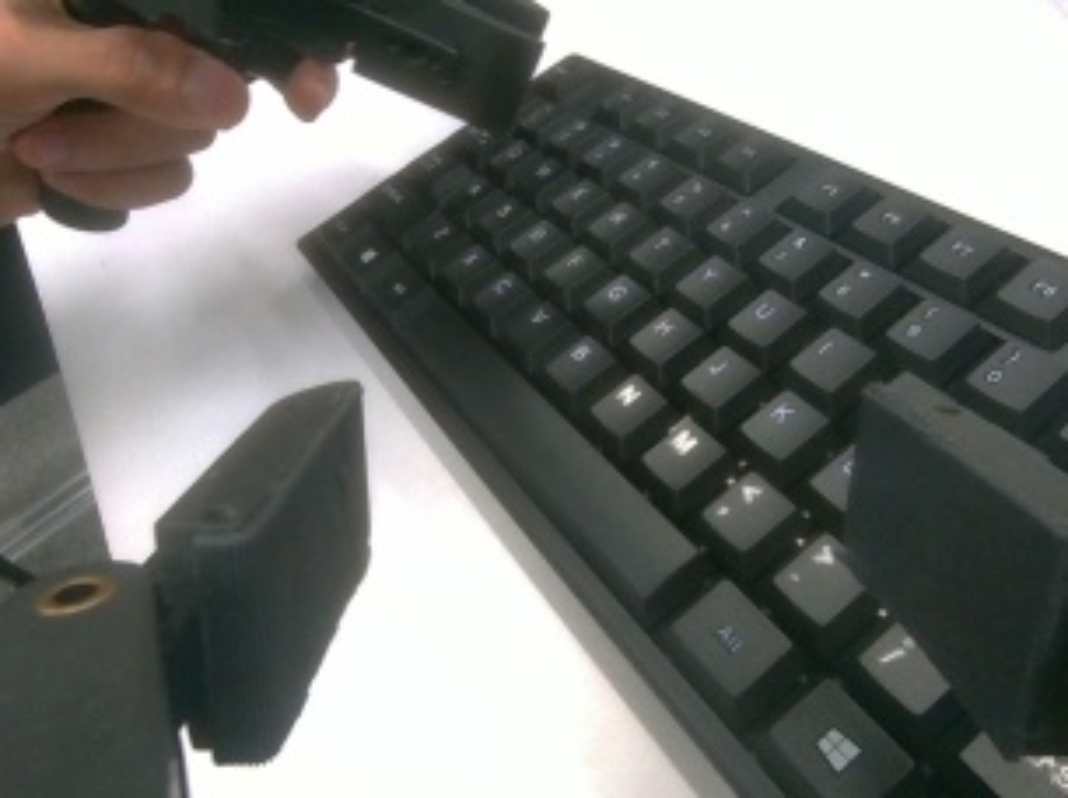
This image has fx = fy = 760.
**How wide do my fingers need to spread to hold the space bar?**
0.7 inches.

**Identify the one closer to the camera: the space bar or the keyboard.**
The space bar.

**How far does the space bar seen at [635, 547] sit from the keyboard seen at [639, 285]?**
2.8 inches.

